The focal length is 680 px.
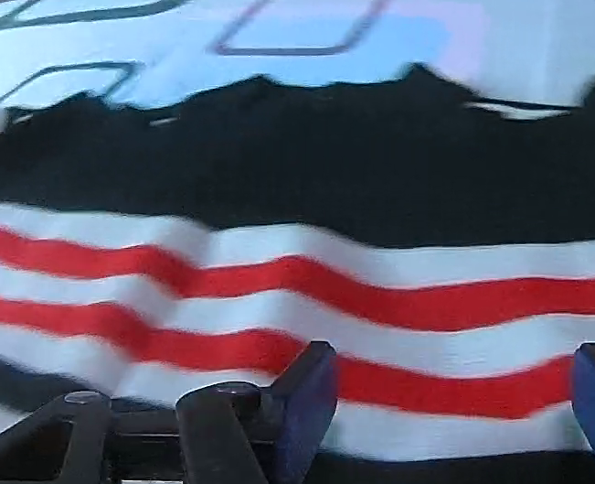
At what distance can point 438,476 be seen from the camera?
16.8 centimetres

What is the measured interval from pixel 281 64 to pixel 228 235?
7.26 inches

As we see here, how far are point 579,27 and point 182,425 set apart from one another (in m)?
0.36

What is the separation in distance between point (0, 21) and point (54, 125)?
33.4cm

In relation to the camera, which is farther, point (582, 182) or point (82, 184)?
point (82, 184)

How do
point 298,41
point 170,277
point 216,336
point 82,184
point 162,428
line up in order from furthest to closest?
point 298,41, point 82,184, point 170,277, point 216,336, point 162,428

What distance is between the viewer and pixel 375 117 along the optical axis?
314mm

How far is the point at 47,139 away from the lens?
1.167 ft

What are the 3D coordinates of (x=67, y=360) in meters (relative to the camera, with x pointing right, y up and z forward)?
(-0.075, -0.038, 0.210)

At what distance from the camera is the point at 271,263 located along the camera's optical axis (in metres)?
0.23

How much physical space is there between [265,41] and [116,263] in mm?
235

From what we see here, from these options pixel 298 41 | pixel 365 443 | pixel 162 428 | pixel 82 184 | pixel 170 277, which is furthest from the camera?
pixel 298 41

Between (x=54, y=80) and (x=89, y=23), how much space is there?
10.9cm

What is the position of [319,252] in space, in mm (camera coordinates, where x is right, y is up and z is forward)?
(7, -3, 232)

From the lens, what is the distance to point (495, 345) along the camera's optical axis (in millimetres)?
194

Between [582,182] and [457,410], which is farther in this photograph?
[582,182]

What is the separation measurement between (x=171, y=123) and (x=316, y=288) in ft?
0.59

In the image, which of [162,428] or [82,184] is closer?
[162,428]

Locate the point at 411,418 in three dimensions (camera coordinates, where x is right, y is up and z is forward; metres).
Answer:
(0.030, -0.049, 0.184)

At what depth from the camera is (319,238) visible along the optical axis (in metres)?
0.24

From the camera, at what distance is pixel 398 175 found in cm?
27.6

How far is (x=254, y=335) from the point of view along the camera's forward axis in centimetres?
20.2

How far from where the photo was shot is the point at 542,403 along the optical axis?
0.17 metres
